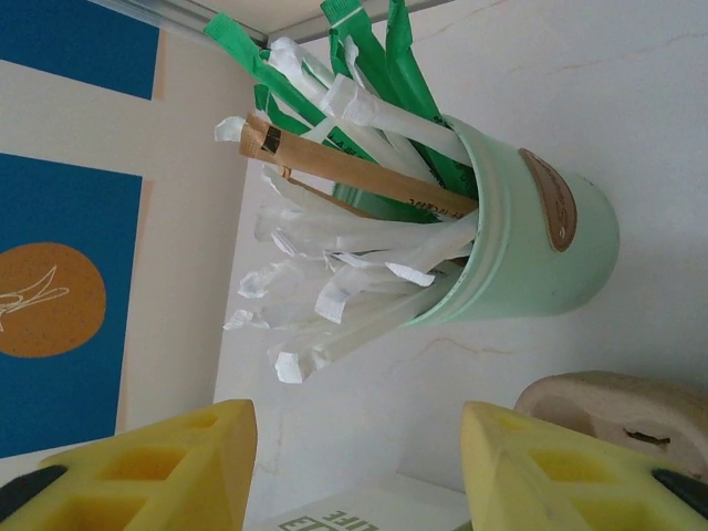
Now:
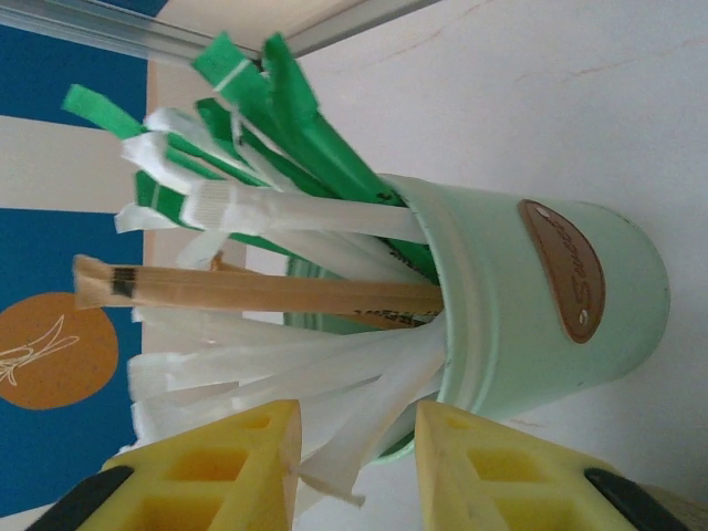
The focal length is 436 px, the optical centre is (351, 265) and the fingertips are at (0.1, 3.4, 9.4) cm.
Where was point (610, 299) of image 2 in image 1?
[580, 225]
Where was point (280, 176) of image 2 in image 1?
[374, 90]
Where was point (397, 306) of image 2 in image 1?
[437, 203]
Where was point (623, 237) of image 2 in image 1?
[589, 191]
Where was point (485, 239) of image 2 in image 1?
[502, 162]
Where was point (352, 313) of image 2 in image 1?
[407, 201]
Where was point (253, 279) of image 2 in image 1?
[349, 158]
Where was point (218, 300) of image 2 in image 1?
[328, 168]
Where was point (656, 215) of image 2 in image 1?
[612, 179]
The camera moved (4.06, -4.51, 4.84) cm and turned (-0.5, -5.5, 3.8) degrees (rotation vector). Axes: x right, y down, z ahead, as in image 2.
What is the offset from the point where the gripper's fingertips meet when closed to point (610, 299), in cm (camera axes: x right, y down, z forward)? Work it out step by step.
Same point in image 1: (580, 225)
Lens distortion: small
Without the rotation = (580, 225) rotated by (0.5, 5.5, -3.8) degrees = (633, 201)
Disparity in y = 201 − 299 = -98 px
Pixels from centre = 201 − 265 = -64 px
Depth = (focal length × move down − pixels from centre × move ahead) / disparity = (436 × (-4.51) − (-64) × 4.84) / (-98) = (-1966.36 − (-309.76)) / (-98) = -1656.6 / (-98) = 16.9 cm
Right of the camera = (x − centre x) × depth / focal length = (610 − 351) × 16.9 / 436 = 10.0 cm
Down from the camera = (y − centre y) × depth / focal length = (299 − 265) × 16.9 / 436 = 1.3 cm
Offset = (right, down, depth) − fingertips = (10.0, 1.3, 16.9) − (0.1, 3.4, 9.4) = (9.9, -2.1, 7.5) cm
Would the fingertips close on that exact spot? no
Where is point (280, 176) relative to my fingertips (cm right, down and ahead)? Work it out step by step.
Same point in image 1: (374, 90)
Lens distortion: small
Without the rotation = (374, 90) rotated by (0.5, 5.5, -3.8) degrees = (404, 82)
Disparity in x = 404 − 280 = 124 px
Pixels from centre = 404 − 351 = 53 px
Depth = (focal length × move right − pixels from centre × move ahead) / disparity = (436 × 4.06 − 53 × 4.84) / 124 = (1770.16 − 256.52) / 124 = 1513.64 / 124 = 12.2 cm
Right of the camera = (x − centre x) × depth / focal length = (280 − 351) × 12.2 / 436 = -2.0 cm
Down from the camera = (y − centre y) × depth / focal length = (176 − 265) × 12.2 / 436 = -2.5 cm
Offset = (right, down, depth) − fingertips = (-2.0, -2.5, 12.2) − (0.1, 3.4, 9.4) = (-2.1, -5.9, 2.8) cm
Would the fingertips close on that exact spot? no
